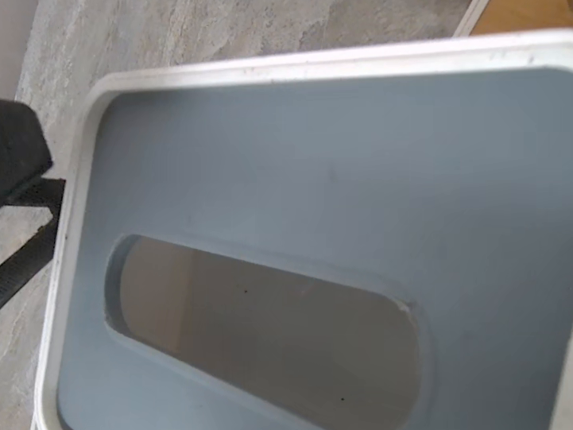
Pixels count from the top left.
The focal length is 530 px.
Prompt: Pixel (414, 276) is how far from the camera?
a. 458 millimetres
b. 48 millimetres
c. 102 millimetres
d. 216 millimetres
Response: c

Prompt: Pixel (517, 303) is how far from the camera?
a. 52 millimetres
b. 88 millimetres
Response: b

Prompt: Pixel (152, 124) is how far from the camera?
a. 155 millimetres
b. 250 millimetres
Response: a

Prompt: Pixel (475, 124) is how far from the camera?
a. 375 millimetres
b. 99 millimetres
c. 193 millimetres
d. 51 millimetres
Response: b

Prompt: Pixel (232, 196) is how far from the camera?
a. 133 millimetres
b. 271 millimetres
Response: a

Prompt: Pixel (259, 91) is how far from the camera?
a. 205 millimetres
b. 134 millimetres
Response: b

